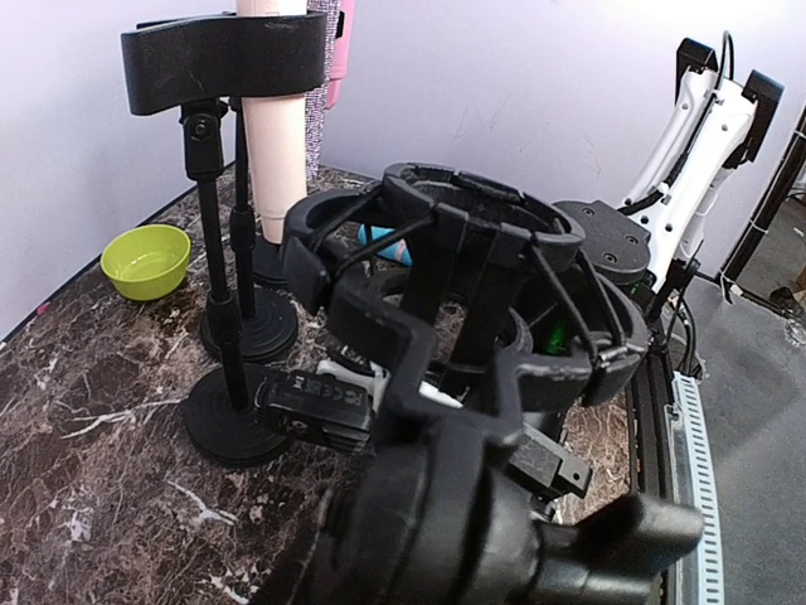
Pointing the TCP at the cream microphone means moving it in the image up.
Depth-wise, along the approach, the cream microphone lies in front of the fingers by 16 centimetres.
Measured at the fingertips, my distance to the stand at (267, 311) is 39 centimetres.
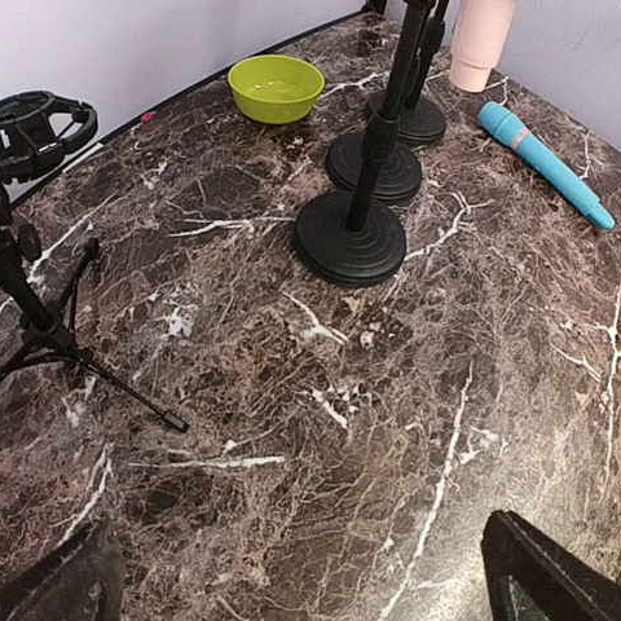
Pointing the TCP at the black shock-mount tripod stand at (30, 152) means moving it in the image up.
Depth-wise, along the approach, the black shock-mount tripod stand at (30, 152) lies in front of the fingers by 16 centimetres.
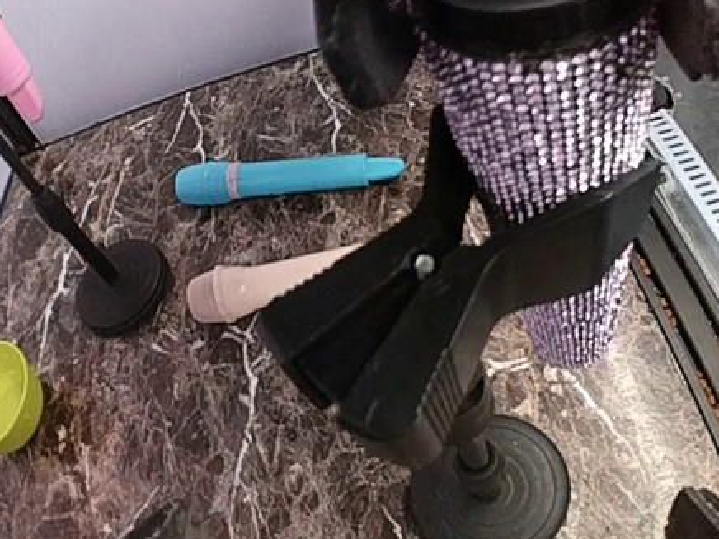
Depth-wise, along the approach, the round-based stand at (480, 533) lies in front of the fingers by 17 centimetres.
